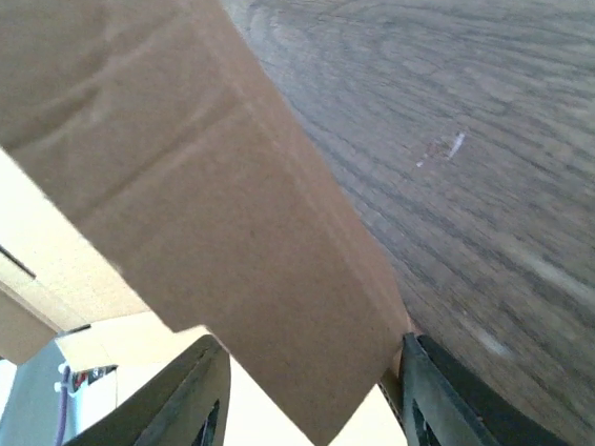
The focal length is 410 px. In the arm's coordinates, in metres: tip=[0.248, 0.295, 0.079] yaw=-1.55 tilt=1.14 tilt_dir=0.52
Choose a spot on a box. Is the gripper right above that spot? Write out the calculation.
Box: pixel (122, 89)
Going straight down, the gripper lands at: (314, 359)
Gap right in the image ≈ 0.017 m (measured parallel to the ground, though from here the point appears left of the landing spot)
Gap up in the image ≈ 0.033 m
Image right, in the arm's axes = (cos(yaw), sin(yaw)) = (cos(-1.55), sin(-1.55)) = (0.021, -1.000)
Image up, in the arm's axes = (-sin(yaw), cos(yaw)) = (1.000, 0.021)
Move = gap right * image right + gap up * image up = 0.017 * (0.021, -1.000) + 0.033 * (1.000, 0.021) = (0.033, -0.016) m
Goal = tip + move = (0.248, 0.295) + (0.033, -0.016) = (0.281, 0.279) m
Distance to move = sqrt(0.033^2 + (-0.016)^2) = 0.037 m
Lined up (within 0.02 m)? 0.037 >= 0.02, so no
